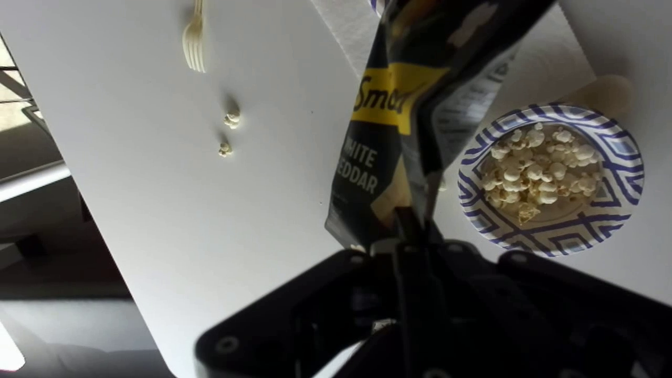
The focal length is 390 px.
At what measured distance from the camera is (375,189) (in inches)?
6.53

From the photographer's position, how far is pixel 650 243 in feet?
1.205

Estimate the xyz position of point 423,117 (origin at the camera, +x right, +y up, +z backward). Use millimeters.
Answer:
(30, 26, -137)

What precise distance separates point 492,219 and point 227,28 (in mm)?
350

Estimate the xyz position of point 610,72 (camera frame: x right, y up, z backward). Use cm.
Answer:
(23.1, 10.1, -32.8)

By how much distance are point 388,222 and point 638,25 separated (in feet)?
0.992

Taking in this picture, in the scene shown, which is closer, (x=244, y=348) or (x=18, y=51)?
(x=244, y=348)

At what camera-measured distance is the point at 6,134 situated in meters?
1.706

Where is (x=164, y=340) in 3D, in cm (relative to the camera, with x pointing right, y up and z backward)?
(-31.8, -27.3, -70.2)

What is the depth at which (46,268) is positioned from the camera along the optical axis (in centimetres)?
158.6

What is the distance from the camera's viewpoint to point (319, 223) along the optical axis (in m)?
0.488

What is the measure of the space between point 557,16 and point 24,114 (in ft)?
6.491

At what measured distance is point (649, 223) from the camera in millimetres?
362

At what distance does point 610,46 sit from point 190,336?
2.310 feet

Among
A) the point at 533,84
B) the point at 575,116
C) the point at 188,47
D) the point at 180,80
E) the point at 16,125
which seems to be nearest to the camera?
the point at 575,116

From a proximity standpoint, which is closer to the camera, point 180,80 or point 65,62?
point 180,80

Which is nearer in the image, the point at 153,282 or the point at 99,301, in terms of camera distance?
the point at 153,282

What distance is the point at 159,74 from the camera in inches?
19.01

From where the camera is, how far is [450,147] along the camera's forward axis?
5.62 inches

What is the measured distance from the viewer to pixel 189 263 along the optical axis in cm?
60.0

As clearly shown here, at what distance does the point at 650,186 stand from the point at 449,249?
1.083 feet

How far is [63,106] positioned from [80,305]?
882mm

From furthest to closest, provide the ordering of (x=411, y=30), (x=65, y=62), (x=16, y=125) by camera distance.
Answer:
(x=16, y=125), (x=65, y=62), (x=411, y=30)
